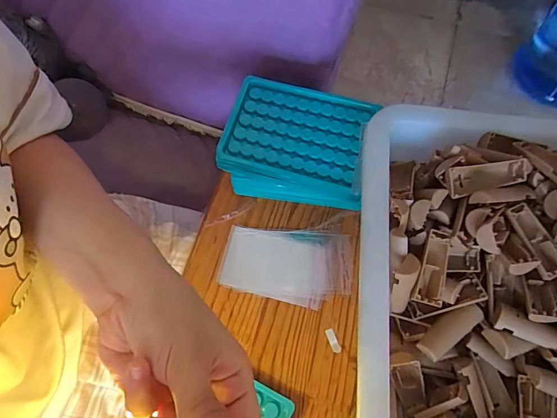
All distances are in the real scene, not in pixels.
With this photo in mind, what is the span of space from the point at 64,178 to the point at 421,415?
298mm

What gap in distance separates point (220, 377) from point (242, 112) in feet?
0.781

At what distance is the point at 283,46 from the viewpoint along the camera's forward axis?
40.0 cm

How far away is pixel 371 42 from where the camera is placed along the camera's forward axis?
1186 mm

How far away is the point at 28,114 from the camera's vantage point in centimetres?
27.8

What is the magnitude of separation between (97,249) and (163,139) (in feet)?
1.105

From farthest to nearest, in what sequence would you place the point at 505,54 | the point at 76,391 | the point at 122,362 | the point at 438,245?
the point at 505,54 → the point at 76,391 → the point at 438,245 → the point at 122,362

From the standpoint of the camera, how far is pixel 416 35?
1.150 metres

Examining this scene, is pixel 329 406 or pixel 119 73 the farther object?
pixel 119 73

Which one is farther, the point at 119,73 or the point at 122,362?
the point at 119,73

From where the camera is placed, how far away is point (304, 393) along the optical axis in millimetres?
341

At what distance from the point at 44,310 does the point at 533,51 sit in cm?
128.4

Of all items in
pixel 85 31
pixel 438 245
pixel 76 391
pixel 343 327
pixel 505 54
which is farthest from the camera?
pixel 505 54

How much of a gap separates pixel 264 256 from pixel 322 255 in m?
0.056

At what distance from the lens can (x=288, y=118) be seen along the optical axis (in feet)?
1.174

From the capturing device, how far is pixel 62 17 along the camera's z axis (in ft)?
1.465

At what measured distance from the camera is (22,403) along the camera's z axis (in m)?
0.238

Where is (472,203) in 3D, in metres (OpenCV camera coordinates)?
(0.129, -0.004, 0.271)

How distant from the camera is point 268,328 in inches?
14.11

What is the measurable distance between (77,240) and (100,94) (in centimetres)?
33.6

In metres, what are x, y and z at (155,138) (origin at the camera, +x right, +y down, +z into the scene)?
(-0.173, -0.099, 0.534)

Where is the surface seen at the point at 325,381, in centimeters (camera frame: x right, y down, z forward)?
(4.0, 15.1, 34.4)

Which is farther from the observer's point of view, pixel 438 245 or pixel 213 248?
pixel 213 248
